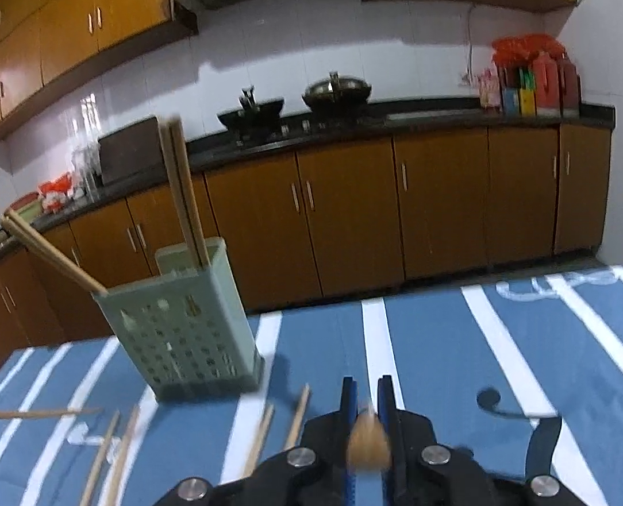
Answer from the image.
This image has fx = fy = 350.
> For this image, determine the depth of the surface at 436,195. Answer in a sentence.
The surface at 436,195 lies at roughly 1.40 m from the camera.
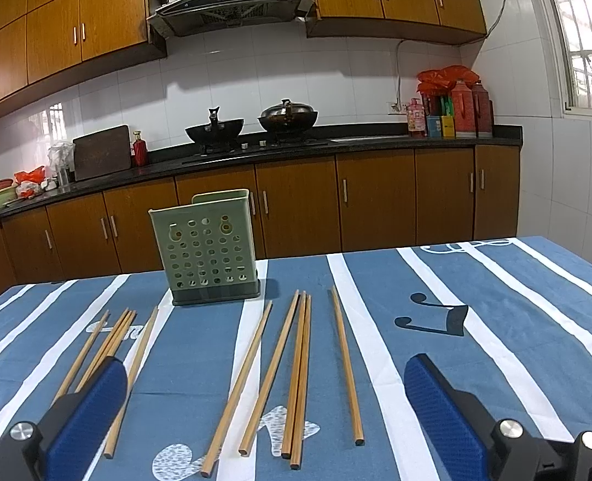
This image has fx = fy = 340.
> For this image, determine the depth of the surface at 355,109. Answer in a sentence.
The surface at 355,109 lies at roughly 2.03 m from the camera.
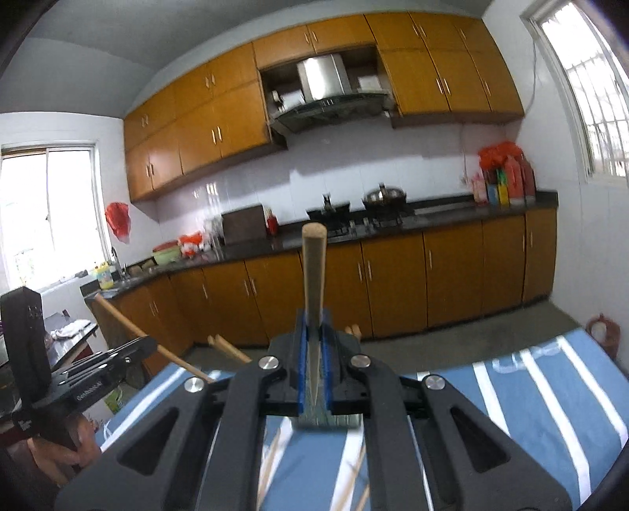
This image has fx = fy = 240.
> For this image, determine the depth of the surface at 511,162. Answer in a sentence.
The surface at 511,162 lies at roughly 1.22 m from the camera.
